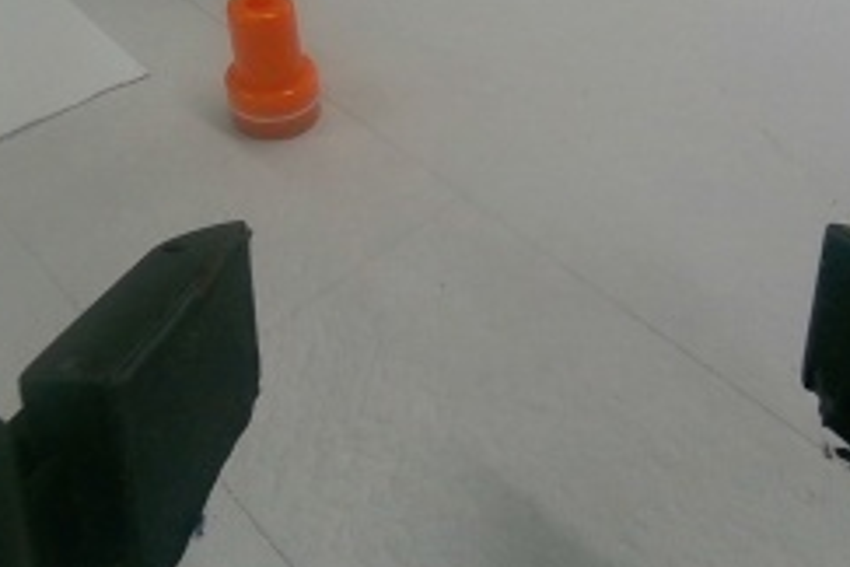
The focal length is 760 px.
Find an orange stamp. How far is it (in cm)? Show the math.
Pixel: (271, 64)
Opposite edges: (232, 63), (313, 63)
Apparent size = 313 − 232 = 81 px
Physical size ≈ 2.2 cm
Distance = focal length × physical size / apparent size = 760 × 2.2 / 81 = 20.6 cm
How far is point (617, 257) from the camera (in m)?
0.19
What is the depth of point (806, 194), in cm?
21.5
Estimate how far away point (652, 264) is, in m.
0.19
